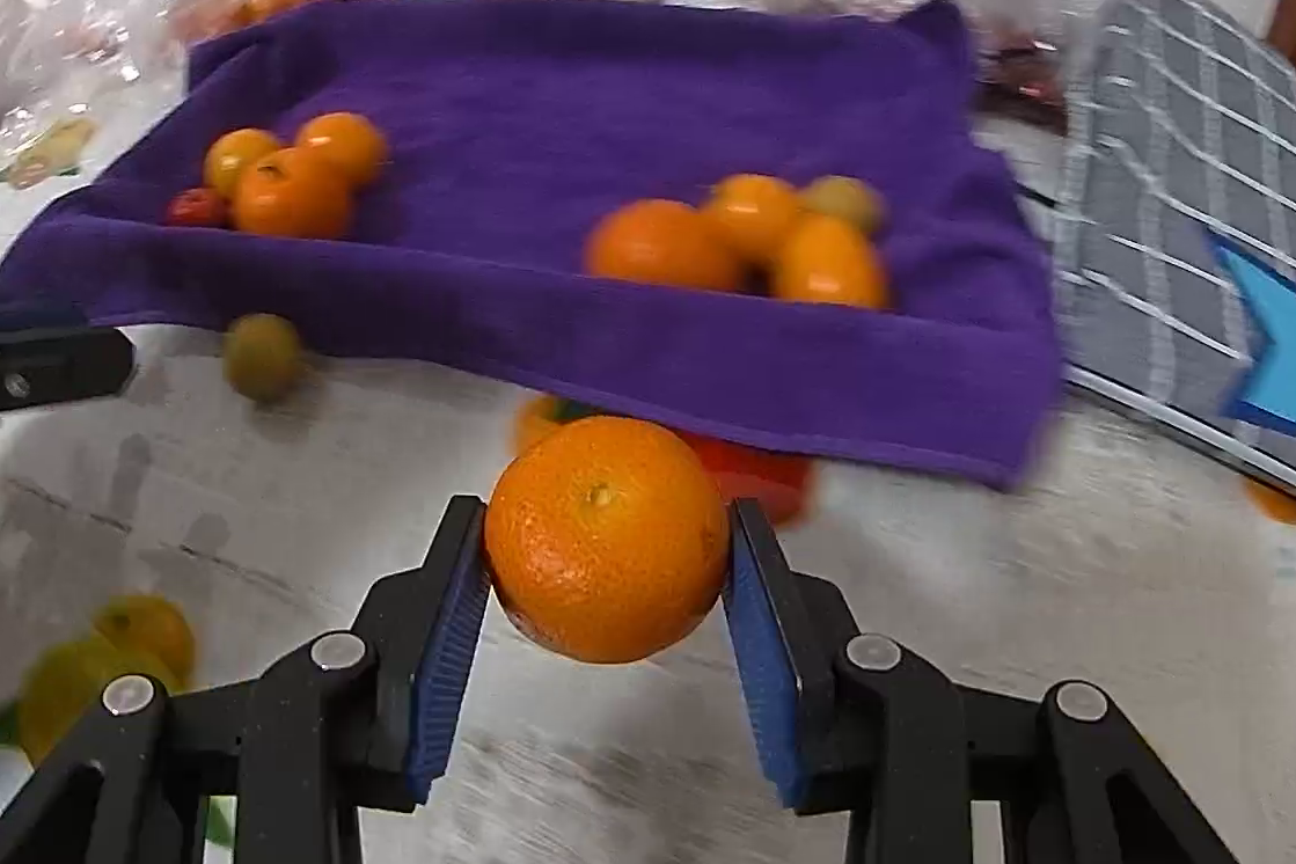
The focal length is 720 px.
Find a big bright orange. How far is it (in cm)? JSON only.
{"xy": [606, 522], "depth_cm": 10.1}
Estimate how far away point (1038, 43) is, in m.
0.290
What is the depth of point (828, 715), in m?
0.069
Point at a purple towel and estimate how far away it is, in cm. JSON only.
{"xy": [522, 115], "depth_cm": 30.8}
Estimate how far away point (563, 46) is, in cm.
33.6
